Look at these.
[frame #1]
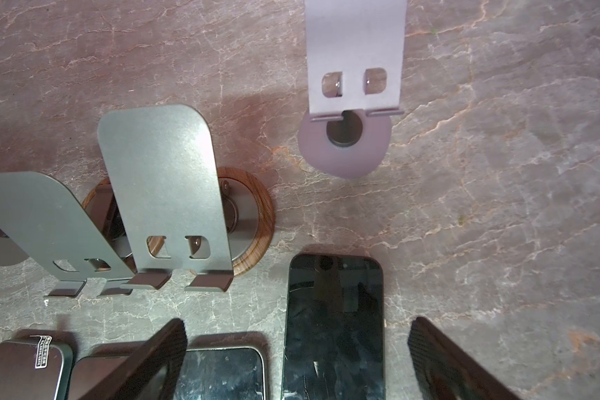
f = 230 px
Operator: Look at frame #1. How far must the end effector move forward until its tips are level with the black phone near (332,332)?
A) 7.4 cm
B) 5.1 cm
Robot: B)
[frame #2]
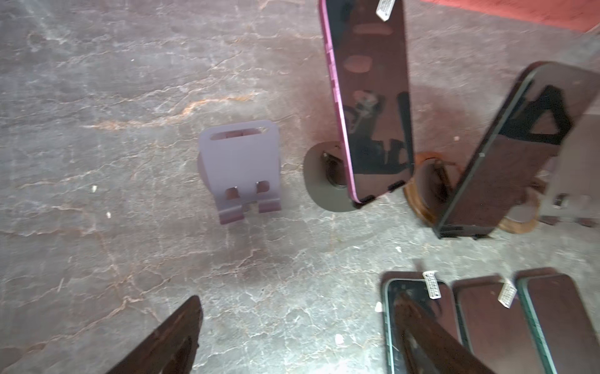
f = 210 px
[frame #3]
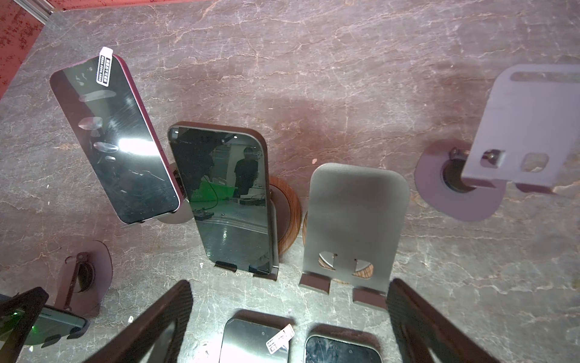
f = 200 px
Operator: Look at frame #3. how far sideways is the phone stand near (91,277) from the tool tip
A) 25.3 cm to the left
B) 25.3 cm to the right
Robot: A)
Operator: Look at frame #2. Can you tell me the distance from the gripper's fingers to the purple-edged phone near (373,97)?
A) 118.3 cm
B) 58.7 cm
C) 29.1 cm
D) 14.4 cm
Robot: D)
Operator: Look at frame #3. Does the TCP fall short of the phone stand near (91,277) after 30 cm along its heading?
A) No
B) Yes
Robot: A)
